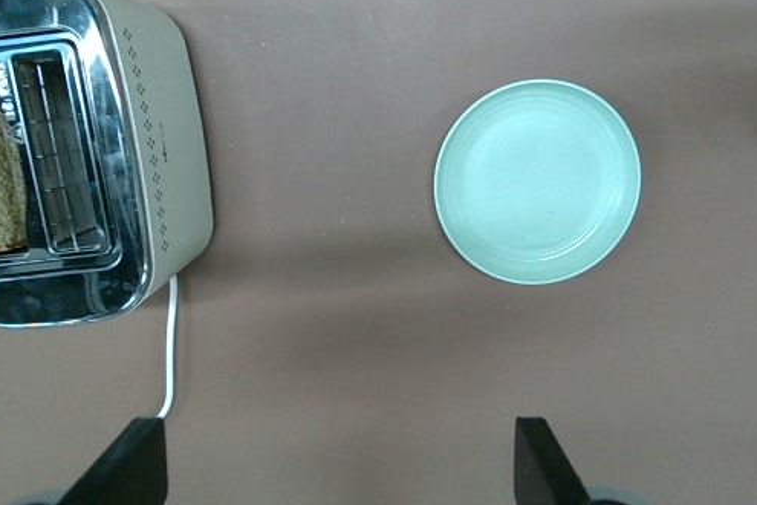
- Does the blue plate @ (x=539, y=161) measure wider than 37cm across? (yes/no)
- no
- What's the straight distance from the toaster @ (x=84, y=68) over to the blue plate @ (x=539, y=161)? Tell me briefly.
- They're about 40.4cm apart.
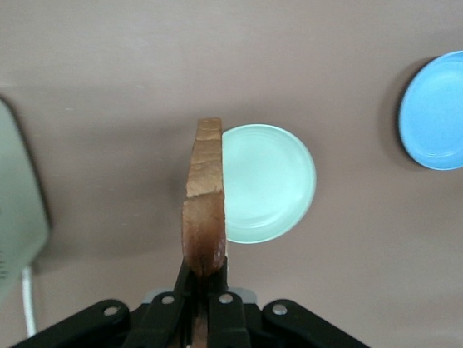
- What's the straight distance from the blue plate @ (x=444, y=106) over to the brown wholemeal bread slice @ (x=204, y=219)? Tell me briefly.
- They're about 57.2cm apart.
